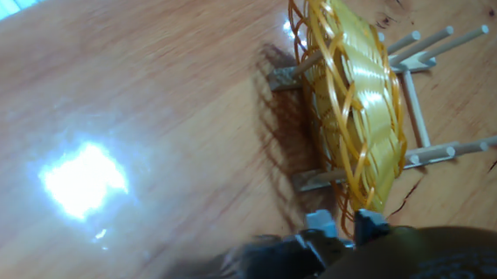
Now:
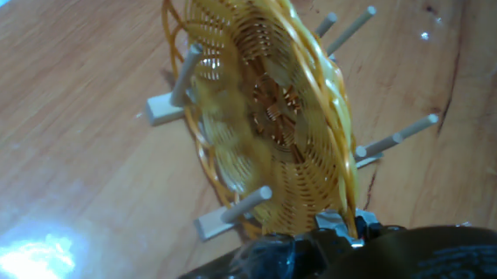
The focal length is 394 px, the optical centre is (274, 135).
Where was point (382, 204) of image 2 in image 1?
[413, 213]
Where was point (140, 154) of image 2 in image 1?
[222, 101]
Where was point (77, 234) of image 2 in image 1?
[158, 147]
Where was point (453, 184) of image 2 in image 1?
[489, 219]
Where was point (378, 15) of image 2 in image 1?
[470, 41]
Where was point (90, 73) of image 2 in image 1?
[203, 23]
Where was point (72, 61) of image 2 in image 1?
[192, 9]
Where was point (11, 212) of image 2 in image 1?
[116, 114]
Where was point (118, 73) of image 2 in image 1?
[224, 29]
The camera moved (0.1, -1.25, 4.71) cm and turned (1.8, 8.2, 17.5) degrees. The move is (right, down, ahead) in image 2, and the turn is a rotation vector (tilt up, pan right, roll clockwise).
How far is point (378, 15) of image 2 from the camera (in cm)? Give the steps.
In image 1: (470, 41)
Lens distortion: small
Corrected for the turn = (470, 41) rotated by (-1.8, -8.2, -17.5) degrees = (371, 15)
Parallax in x = 371 - 378 = -7 px, too small to triangulate
Depth by eye ~ 52.0 cm
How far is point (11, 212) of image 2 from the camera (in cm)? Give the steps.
In image 1: (116, 114)
Lens distortion: small
Corrected for the turn = (116, 114) rotated by (-1.8, -8.2, -17.5) degrees = (50, 186)
Parallax in x = 50 - 11 = 39 px
Pixels from centre = 50 - 274 = -224 px
Depth = (focal length * move right - pixels from centre * move ahead) / parallax = (394 * 0.1 - (-224) * 4.71) / 39 = (39.4 - (-1055.04)) / 39 = 1094.44 / 39 = 28.1 cm
